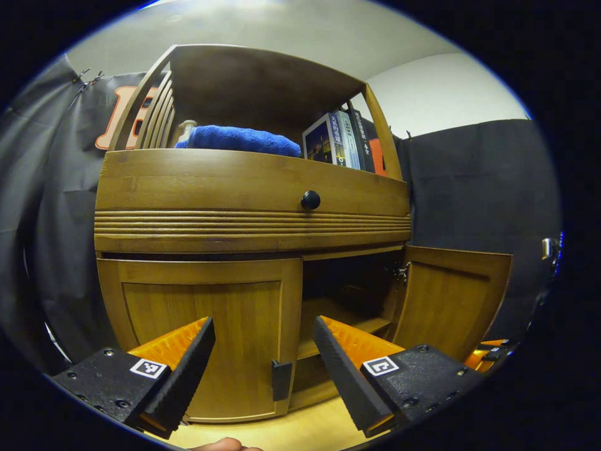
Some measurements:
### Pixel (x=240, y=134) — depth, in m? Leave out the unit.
0.244

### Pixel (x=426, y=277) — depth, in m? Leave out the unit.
0.318

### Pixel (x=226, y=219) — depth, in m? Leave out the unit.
0.207

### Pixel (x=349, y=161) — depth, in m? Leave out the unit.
0.459

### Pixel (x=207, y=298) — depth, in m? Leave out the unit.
0.200

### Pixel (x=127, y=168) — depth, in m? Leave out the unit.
0.151

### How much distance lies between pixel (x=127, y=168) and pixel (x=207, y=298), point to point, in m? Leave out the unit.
0.197

